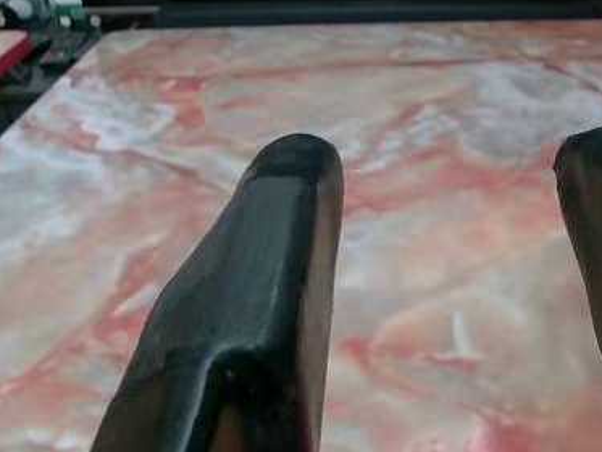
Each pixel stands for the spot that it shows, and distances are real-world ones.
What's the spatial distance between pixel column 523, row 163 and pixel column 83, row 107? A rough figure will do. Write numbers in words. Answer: Three hundred ninety millimetres.
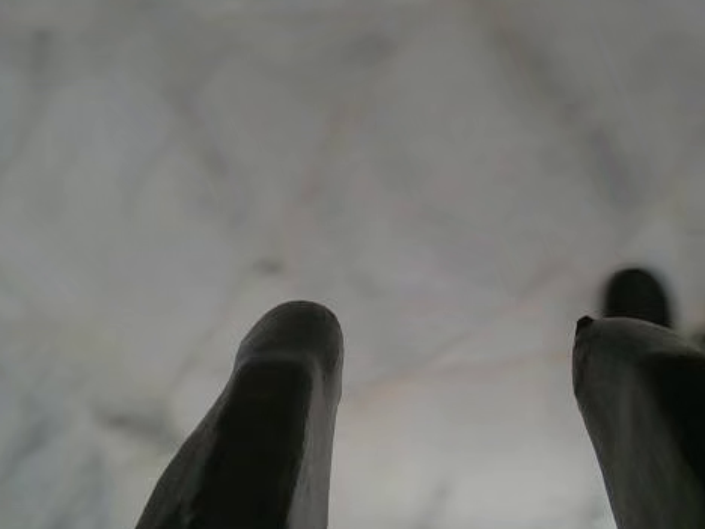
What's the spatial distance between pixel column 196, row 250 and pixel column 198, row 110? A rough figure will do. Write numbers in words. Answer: One hundred seventy-seven millimetres.
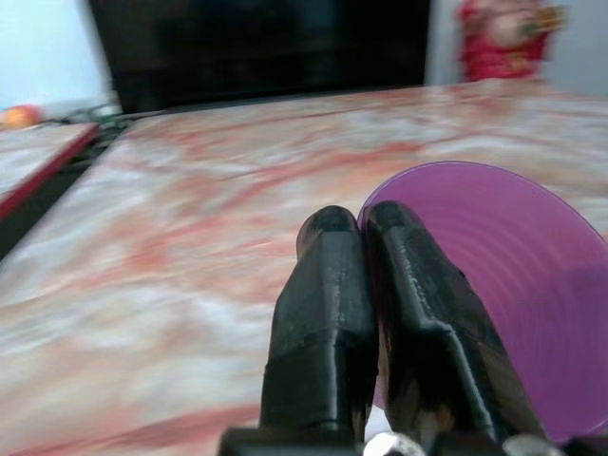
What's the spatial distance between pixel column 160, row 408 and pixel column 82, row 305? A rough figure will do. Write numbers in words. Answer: One hundred thirty-one millimetres.
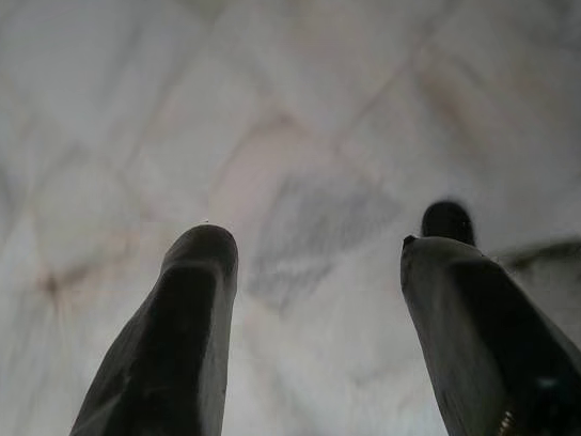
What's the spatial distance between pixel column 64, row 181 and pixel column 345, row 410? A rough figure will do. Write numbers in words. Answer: Six hundred ten millimetres.
